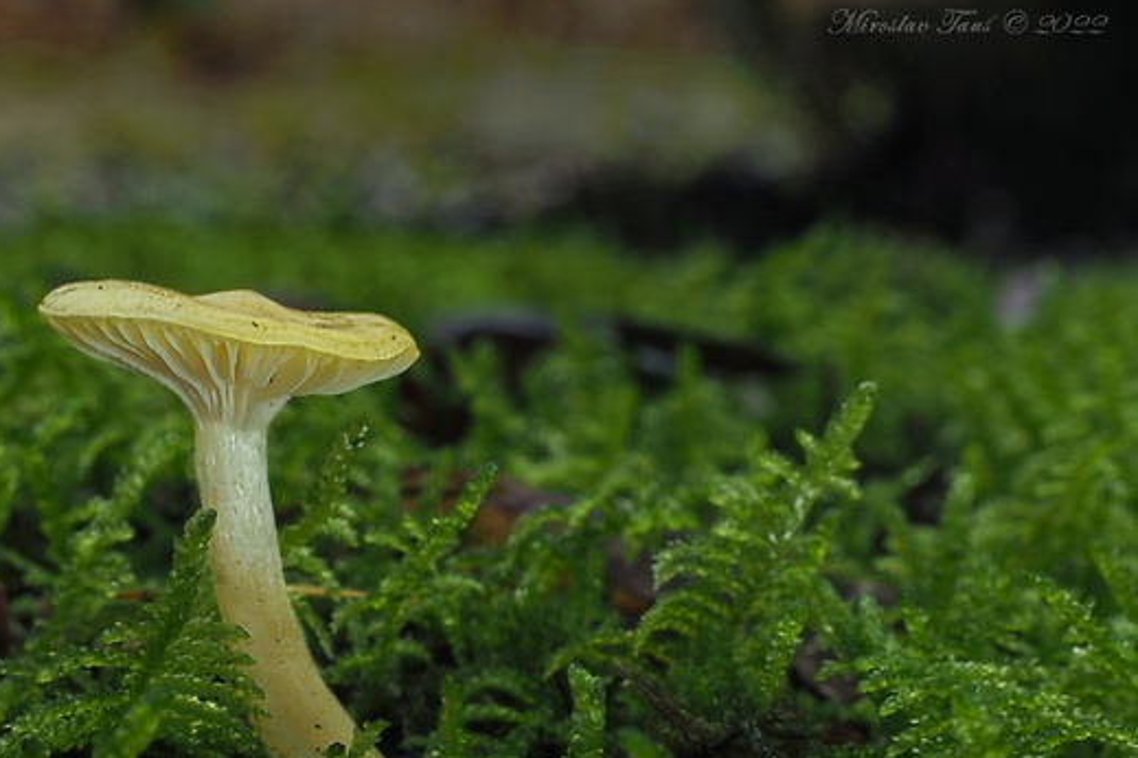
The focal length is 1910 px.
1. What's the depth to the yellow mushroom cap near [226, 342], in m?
I'd say 0.155 m.
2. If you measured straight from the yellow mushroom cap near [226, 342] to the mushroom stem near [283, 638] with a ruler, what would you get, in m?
They're about 0.029 m apart.
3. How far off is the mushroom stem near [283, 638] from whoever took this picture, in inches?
I'd say 6.7 in.
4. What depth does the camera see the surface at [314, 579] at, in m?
That's 0.193 m.
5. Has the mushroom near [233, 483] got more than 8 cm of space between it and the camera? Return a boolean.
true
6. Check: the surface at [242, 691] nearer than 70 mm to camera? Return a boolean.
false
